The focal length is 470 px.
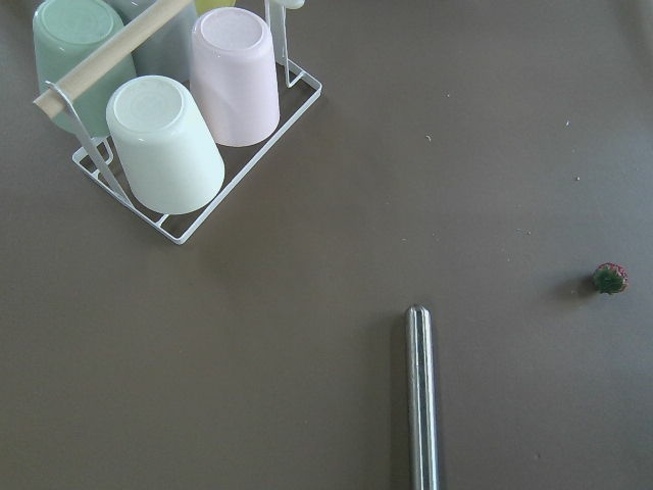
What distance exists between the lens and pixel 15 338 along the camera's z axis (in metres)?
0.405

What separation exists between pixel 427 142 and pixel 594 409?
318 millimetres

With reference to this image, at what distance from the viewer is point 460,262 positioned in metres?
0.486

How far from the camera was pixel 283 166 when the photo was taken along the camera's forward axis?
48.9cm

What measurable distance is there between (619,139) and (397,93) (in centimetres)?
27.4

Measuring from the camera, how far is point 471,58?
1.856ft

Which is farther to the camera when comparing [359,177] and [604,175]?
[604,175]

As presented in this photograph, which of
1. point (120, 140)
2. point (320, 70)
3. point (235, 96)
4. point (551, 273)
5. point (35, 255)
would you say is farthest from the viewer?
point (320, 70)

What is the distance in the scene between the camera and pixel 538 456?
0.440m

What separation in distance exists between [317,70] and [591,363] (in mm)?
420

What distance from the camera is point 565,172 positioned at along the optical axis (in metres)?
0.537

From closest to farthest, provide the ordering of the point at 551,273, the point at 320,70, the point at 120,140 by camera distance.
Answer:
1. the point at 120,140
2. the point at 551,273
3. the point at 320,70

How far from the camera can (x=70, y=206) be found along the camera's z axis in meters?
0.445

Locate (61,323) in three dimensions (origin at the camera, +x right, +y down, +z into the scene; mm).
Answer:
(-232, 66, 414)

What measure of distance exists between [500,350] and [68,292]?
1.333ft

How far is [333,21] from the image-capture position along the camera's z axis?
0.553m

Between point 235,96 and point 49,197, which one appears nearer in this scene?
point 235,96

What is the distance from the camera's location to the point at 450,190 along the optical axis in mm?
509

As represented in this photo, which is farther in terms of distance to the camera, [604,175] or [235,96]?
[604,175]

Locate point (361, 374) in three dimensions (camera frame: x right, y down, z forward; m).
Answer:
(0.032, 0.117, 0.438)

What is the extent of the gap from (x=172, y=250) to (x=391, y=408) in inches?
9.83

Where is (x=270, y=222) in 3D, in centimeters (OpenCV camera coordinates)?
(-5.6, -2.6, 47.0)

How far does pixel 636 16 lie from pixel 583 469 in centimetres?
57.5
